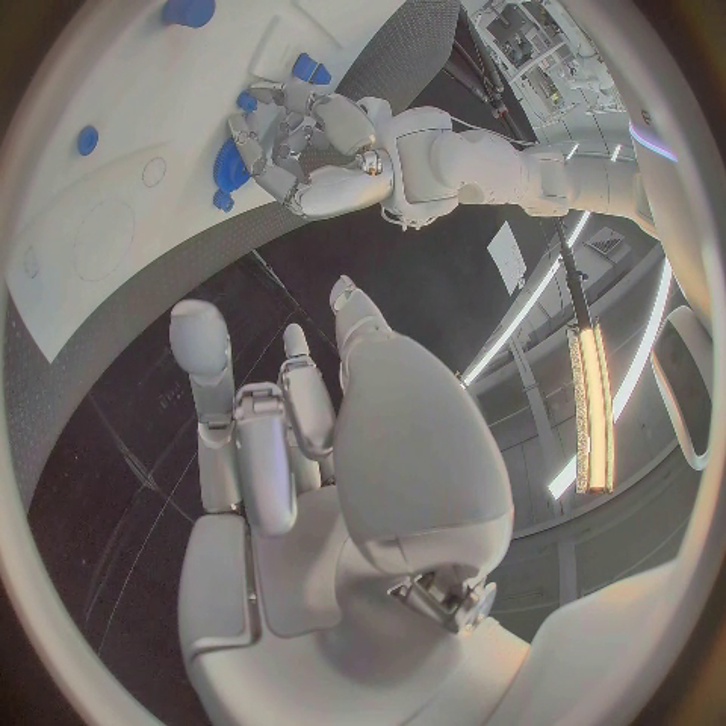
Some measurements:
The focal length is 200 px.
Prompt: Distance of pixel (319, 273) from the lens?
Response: 926 millimeters.

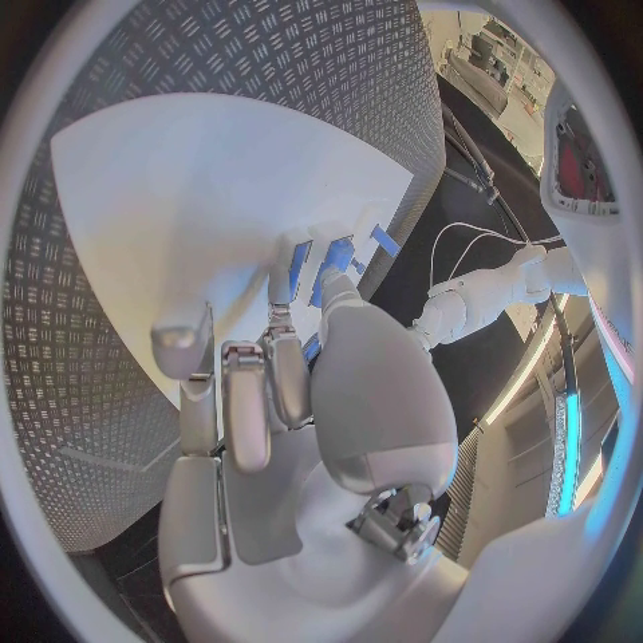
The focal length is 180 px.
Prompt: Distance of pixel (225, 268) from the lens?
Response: 99 millimeters.

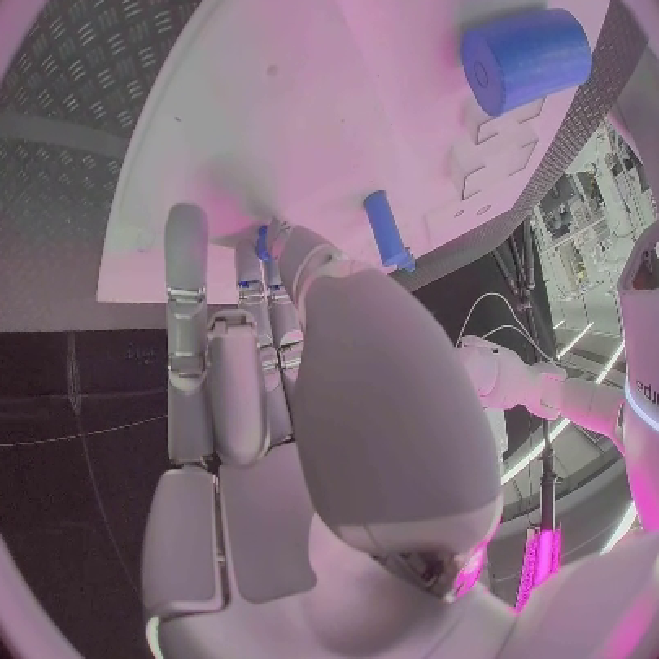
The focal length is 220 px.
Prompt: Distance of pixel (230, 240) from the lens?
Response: 138 millimeters.

